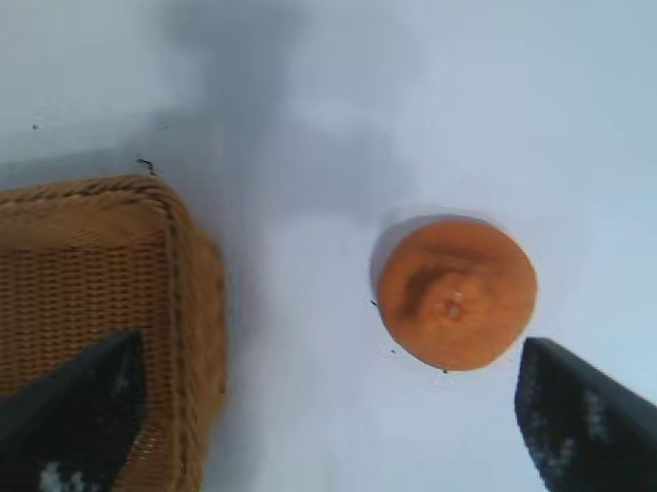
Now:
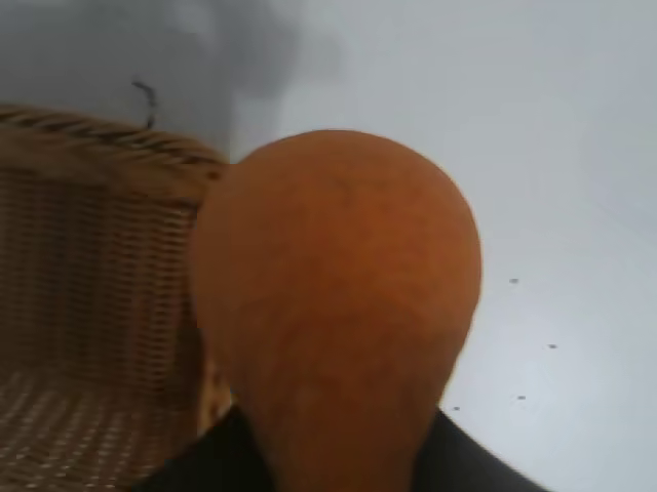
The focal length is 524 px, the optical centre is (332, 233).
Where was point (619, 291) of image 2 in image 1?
[577, 219]
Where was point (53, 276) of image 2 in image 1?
[103, 328]
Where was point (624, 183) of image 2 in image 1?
[546, 117]
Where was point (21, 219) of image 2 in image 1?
[74, 289]
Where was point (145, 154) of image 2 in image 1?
[106, 196]
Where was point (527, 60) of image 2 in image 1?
[420, 42]
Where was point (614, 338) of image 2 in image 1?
[590, 268]
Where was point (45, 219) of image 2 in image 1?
[90, 284]
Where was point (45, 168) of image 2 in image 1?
[76, 241]
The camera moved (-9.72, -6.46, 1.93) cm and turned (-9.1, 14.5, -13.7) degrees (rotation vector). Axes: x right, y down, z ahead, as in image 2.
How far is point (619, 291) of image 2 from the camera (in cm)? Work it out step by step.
In image 1: (577, 219)
Lens distortion: small
Corrected for the turn = (577, 219) rotated by (9.1, -14.5, 13.7) degrees = (438, 179)
Shift in x = 438 - 619 = -181 px
Pixels from centre = 438 - 332 = 106 px
Depth = (focal length · move right - pixels from centre · move ahead) / shift = (524 · (-9.72) - 106 · 1.93) / (-181) = (-5093.28 - 204.58) / (-181) = -5297.86 / (-181) = 29.3 cm
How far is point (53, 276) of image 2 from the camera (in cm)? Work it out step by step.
In image 1: (103, 328)
Lens distortion: small
Corrected for the turn = (103, 328) rotated by (9.1, -14.5, 13.7) degrees = (-84, 170)
Shift in x = -84 - 53 = -137 px
Pixels from centre = -84 - 332 = -416 px
Depth = (focal length · move right - pixels from centre · move ahead) / shift = (524 · (-9.72) - (-416) · 1.93) / (-137) = (-5093.28 - (-802.88)) / (-137) = -4290.4 / (-137) = 31.3 cm
